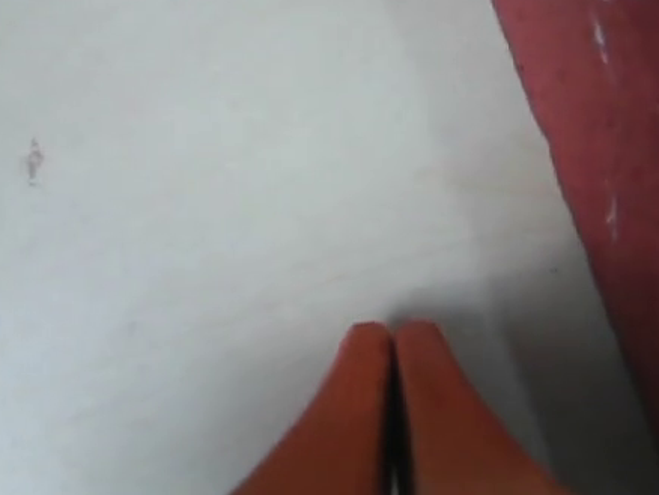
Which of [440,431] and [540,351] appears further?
[540,351]

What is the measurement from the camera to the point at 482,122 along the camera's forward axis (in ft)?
0.441

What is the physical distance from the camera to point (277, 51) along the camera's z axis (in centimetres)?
13.7

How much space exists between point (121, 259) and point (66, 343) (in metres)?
0.017

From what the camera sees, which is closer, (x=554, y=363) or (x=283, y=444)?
(x=283, y=444)

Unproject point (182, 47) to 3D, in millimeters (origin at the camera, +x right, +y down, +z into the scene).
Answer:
(-27, -37, 137)

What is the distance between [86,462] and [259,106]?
0.222 ft

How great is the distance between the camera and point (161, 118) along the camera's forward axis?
0.136m

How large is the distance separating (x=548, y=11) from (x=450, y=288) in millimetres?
50

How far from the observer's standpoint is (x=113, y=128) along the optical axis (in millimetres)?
136

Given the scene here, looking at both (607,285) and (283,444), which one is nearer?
(283,444)

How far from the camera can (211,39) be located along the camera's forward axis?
0.138 metres

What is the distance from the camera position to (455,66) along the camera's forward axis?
0.136 metres

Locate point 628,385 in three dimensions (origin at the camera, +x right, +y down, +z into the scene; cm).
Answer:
(5.2, 2.4, 12.9)

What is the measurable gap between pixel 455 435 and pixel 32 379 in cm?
8.1

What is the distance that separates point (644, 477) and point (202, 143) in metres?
0.097

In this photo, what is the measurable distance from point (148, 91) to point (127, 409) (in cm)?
5.6

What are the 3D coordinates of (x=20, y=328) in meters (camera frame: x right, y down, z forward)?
(-0.053, 0.014, 0.134)

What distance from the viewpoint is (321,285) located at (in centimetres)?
13.3

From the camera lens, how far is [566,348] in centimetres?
13.0

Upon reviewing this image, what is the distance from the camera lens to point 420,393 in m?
0.093
